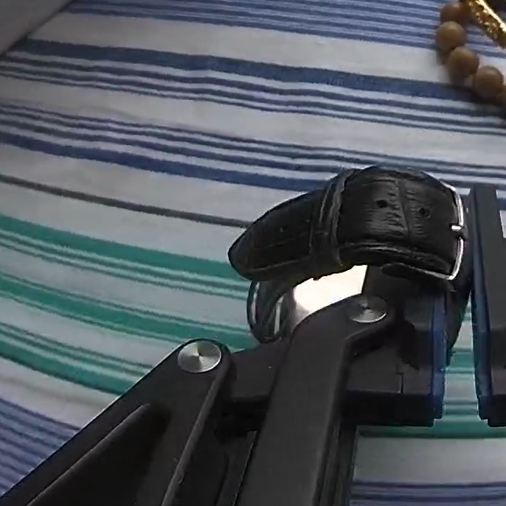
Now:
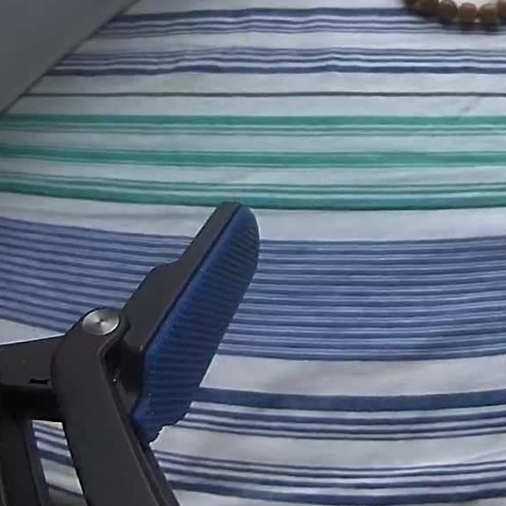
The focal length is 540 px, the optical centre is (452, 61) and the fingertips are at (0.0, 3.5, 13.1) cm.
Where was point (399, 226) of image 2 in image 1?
[432, 462]
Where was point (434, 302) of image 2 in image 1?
out of view
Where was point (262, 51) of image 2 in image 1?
[222, 141]
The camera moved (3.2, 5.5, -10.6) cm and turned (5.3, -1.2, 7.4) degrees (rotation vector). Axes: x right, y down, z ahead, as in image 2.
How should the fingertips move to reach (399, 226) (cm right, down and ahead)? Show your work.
Match in image 1: (432, 462)
Lens distortion: too large to triangulate
Depth by eye ≈ 21.6 cm
Right of the camera ≈ -2.2 cm
Down from the camera ≈ 6.8 cm
From the fingertips = (right, down, depth) − fingertips = (-2.2, 6.8, 21.6) − (0.0, 3.5, 13.1) = (-2.2, 3.3, 8.5) cm
Is that point where the fingertips would close? no
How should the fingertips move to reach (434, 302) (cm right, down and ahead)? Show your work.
Match in image 1: out of view, so can't triangulate
Depth by eye ≈ 19.7 cm
Right of the camera ≈ -0.7 cm
Down from the camera ≈ 9.4 cm
From the fingertips = (right, down, depth) − fingertips = (-0.7, 9.4, 19.7) − (0.0, 3.5, 13.1) = (-0.7, 5.9, 6.6) cm
Is that point where the fingertips would close? no
